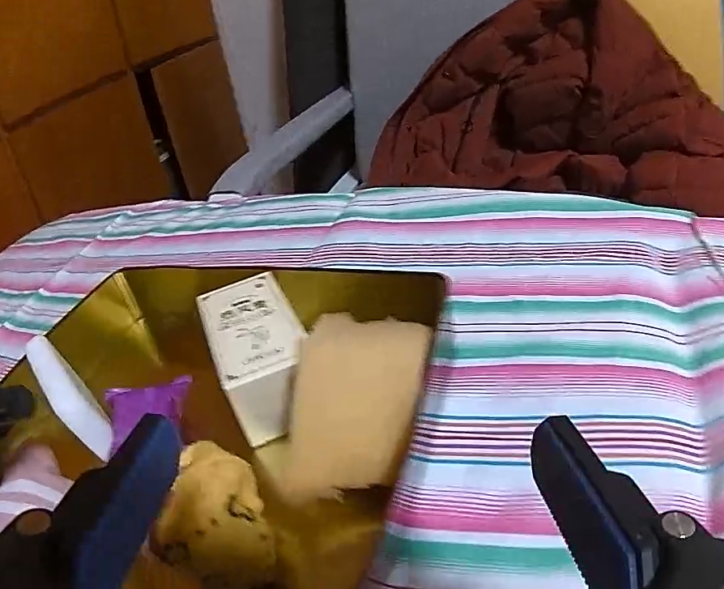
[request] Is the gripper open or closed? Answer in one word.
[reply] Open
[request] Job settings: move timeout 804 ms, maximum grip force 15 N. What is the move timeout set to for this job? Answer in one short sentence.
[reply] The move timeout is set to 804 ms.
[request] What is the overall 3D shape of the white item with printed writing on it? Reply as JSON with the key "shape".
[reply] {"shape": "rectangular box"}
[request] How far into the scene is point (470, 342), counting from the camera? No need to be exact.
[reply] 311 millimeters
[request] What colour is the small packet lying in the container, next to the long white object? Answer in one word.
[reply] Purple
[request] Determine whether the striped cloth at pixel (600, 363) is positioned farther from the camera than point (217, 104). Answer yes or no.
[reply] no
